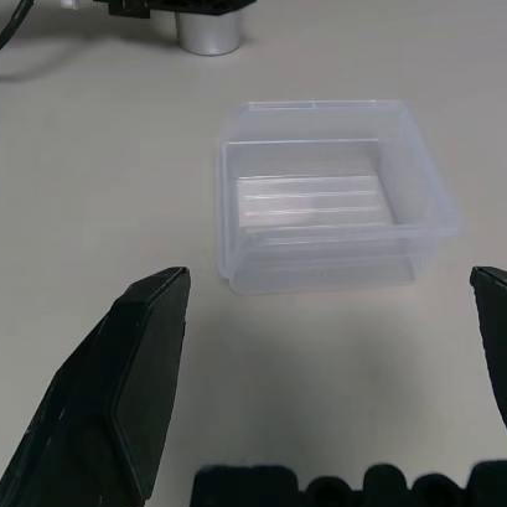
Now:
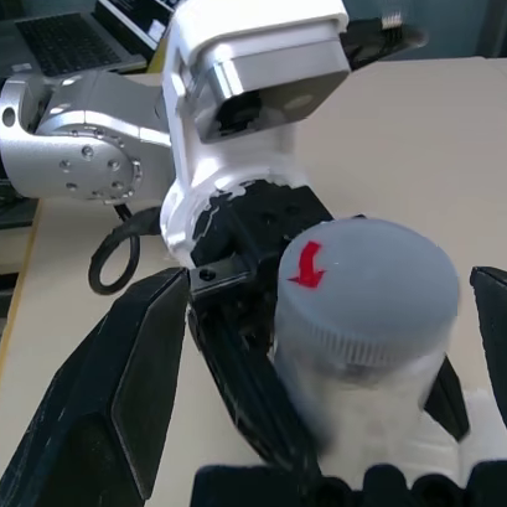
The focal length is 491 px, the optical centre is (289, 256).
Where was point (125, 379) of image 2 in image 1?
on the gripper
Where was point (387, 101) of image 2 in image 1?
out of view
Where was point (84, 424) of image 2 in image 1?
on the gripper
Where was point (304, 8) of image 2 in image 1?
out of view
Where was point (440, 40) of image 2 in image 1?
out of view
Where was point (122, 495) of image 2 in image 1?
on the gripper
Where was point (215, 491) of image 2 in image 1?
on the gripper
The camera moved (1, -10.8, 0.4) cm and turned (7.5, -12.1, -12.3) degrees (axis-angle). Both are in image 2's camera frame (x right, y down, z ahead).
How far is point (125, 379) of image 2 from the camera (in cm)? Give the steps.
In image 1: it moves with the camera, so can't triangulate
Estimated depth ≈ 8.2 cm
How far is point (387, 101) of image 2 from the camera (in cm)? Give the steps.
In image 1: out of view, so can't triangulate
Estimated depth ≈ 63.3 cm
